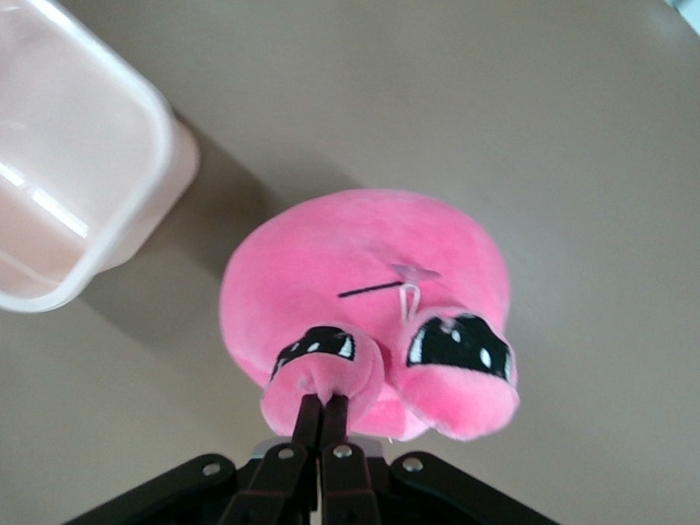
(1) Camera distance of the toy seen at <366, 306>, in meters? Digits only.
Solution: 0.194
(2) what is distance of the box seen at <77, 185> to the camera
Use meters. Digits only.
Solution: 0.495
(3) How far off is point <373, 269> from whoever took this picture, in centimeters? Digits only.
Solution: 20.2
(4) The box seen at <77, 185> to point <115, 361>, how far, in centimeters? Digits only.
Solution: 21.9
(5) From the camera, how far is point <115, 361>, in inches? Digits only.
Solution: 20.8
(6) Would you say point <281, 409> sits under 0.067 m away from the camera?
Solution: no
